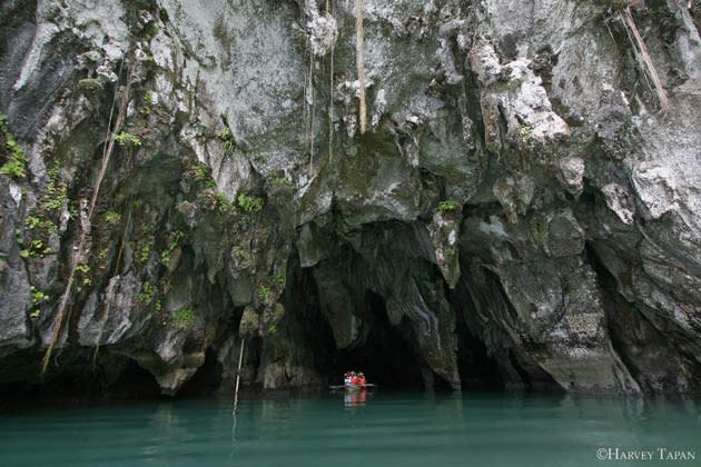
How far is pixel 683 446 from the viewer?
5.72 meters

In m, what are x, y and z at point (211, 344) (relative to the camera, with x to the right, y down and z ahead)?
(-3.98, 3.18, 14.09)

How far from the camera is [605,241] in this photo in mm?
11586

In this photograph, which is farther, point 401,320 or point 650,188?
point 401,320

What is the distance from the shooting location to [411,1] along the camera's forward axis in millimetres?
10516

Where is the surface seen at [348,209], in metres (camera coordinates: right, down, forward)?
(-0.04, -0.59, 12.17)

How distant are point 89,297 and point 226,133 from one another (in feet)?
14.7

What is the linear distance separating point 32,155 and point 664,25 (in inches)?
499

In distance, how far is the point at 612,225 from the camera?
36.0 ft

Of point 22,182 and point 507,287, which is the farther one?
point 507,287

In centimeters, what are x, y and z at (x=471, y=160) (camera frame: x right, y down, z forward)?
(275, -166, 1119)

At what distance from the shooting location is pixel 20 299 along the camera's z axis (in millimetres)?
8688

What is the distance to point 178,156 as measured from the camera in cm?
1045

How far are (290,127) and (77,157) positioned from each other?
4.45 metres

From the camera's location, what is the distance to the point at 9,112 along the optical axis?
879cm

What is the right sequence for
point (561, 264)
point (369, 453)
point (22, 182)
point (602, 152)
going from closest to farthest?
point (369, 453), point (22, 182), point (602, 152), point (561, 264)

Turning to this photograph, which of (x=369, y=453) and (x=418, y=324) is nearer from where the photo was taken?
(x=369, y=453)

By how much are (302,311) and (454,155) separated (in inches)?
351

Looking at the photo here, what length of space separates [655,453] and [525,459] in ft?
5.00

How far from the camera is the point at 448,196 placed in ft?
39.1

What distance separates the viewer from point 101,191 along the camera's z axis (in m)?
10.0

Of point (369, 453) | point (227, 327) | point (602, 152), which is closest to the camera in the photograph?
point (369, 453)

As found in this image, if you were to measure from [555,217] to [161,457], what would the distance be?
965cm
